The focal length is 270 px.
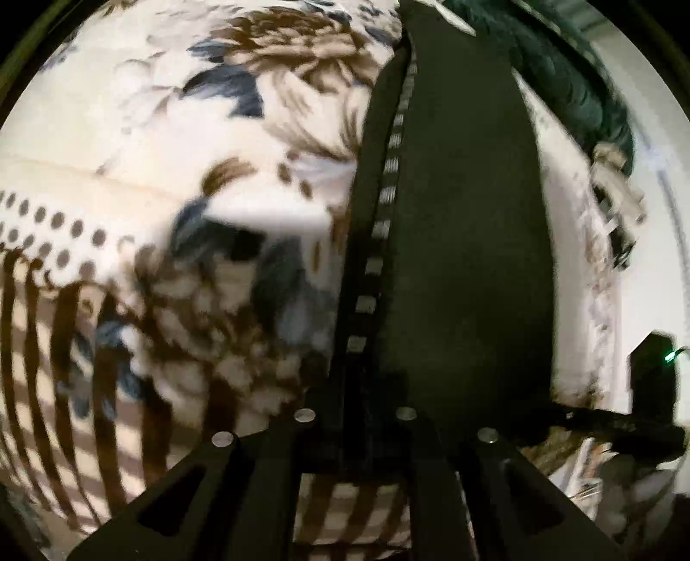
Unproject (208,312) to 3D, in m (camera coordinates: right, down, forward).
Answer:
(-0.062, 0.009, 0.106)

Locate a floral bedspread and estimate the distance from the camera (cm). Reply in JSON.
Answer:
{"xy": [172, 129], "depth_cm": 10.1}

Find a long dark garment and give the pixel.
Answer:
[466, 215]

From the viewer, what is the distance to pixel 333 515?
11.2 cm

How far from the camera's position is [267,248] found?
12.1 centimetres

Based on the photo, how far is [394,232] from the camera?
0.464ft

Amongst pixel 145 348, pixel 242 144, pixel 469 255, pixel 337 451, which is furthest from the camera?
pixel 469 255

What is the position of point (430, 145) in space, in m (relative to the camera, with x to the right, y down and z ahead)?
(0.055, -0.098, 0.148)

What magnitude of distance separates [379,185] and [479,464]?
5.34 inches

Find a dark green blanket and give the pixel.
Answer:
[581,86]

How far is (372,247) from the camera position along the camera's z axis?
134mm

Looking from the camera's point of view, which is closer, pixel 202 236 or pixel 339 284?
pixel 202 236

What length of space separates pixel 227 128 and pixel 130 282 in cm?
9.6

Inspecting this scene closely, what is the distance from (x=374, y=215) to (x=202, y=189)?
0.297ft

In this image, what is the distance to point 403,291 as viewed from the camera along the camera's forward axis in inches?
5.49

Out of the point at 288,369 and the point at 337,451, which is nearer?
the point at 337,451

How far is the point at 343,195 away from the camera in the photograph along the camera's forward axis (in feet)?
0.47

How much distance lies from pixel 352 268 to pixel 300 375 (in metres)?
0.06

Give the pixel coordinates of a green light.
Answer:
(671,356)

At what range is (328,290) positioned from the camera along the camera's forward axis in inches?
5.19

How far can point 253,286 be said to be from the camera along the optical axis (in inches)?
4.59
